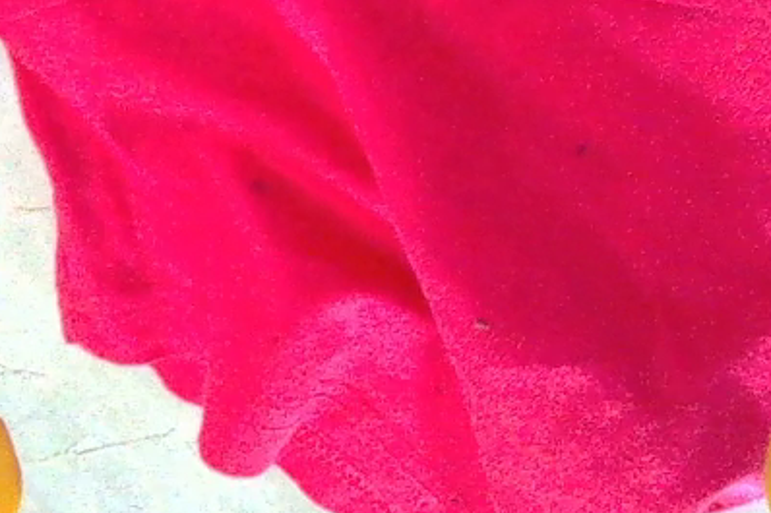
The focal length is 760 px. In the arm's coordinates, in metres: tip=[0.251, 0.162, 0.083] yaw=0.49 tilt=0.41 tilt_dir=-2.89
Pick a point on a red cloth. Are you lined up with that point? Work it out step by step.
Red cloth: at (516, 128)
Going straight down, the gripper lands at: (511, 241)
Gap right in the picture: about -0.002 m
Gap up in the picture: about 0.020 m
Picture right, in the arm's axes = (cos(yaw), sin(yaw)) = (cos(0.49), sin(0.49)) = (0.882, 0.471)
Picture up, in the arm's axes = (-sin(yaw), cos(yaw)) = (-0.471, 0.882)
Move = gap right * picture right + gap up * picture up = -0.002 * (0.882, 0.471) + 0.020 * (-0.471, 0.882) = (-0.011, 0.017) m
Goal = tip + move = (0.251, 0.162) + (-0.011, 0.017) = (0.240, 0.179) m
Length of the move = sqrt((-0.011)^2 + 0.017^2) = 0.02025 m
Lined up (within 0.02 m)? 0.02025 >= 0.02, so no
